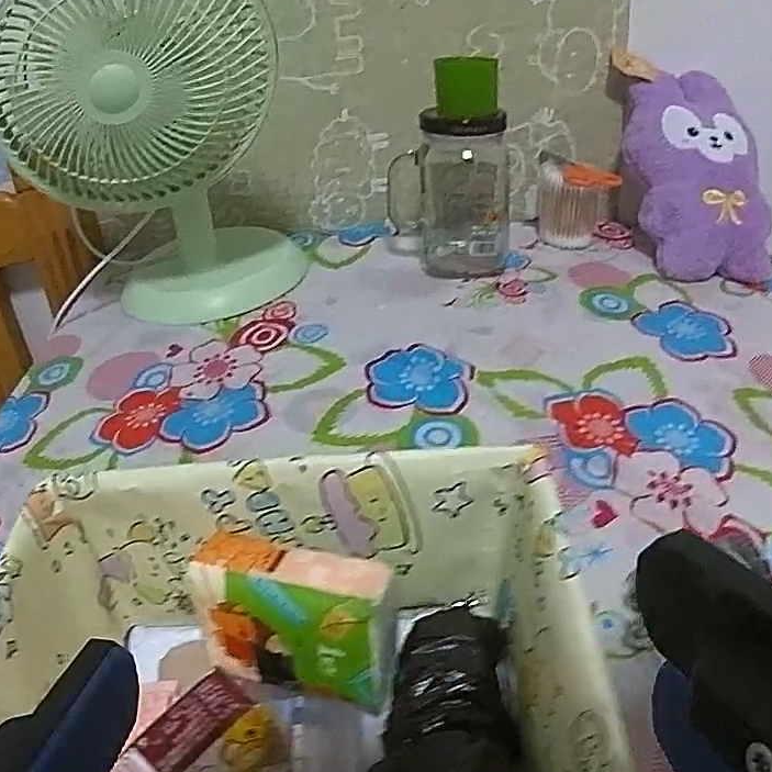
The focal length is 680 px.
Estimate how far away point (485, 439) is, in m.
0.393
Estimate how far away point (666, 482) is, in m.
0.355
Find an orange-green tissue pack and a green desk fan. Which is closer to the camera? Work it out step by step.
Orange-green tissue pack: pixel (297, 614), depth ≈ 21.7 cm
Green desk fan: pixel (129, 86), depth ≈ 36.1 cm
Depths: 21.7 < 36.1
Closer to the camera: orange-green tissue pack
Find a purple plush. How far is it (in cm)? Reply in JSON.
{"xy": [701, 175], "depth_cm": 51.2}
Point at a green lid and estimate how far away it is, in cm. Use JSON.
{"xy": [466, 88], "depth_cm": 46.5}
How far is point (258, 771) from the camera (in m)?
0.193
